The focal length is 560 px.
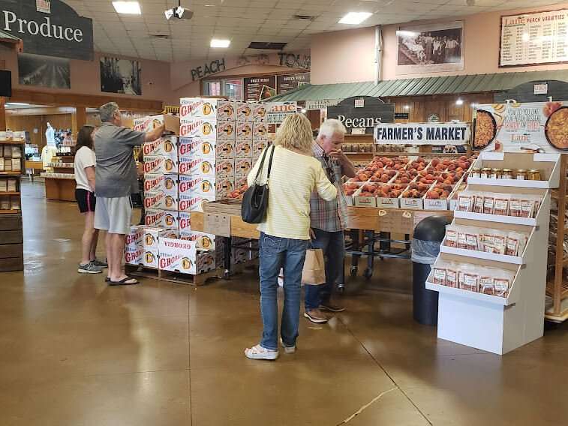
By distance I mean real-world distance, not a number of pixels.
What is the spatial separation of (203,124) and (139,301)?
191 cm

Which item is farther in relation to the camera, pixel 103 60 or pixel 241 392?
pixel 103 60

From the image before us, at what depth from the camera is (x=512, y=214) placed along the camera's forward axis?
13.2 ft

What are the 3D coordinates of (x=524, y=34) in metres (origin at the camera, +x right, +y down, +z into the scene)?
(4.79, -3.54, 11.20)

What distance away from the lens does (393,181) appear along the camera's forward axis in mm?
5544

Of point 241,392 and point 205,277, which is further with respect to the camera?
point 205,277

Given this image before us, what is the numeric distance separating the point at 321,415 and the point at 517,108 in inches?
129

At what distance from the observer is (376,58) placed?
43.4 ft

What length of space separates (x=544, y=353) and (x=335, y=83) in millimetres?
11091

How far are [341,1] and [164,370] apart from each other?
9.24 meters

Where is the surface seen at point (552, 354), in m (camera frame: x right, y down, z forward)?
(1.84, 0.97, 3.86)

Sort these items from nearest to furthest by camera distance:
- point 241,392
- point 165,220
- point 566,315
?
1. point 241,392
2. point 566,315
3. point 165,220

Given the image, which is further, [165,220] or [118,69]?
[118,69]

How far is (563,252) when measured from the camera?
4.38 metres

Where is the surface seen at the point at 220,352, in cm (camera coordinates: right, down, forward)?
(-44, 95, 386)

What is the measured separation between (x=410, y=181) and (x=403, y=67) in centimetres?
816

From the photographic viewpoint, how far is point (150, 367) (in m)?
3.59

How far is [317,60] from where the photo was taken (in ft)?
47.4

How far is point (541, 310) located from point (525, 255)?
61 centimetres

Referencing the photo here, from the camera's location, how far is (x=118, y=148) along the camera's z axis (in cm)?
555

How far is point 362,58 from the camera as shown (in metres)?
13.6

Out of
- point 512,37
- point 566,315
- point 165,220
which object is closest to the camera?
point 566,315

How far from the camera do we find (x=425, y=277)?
4497mm
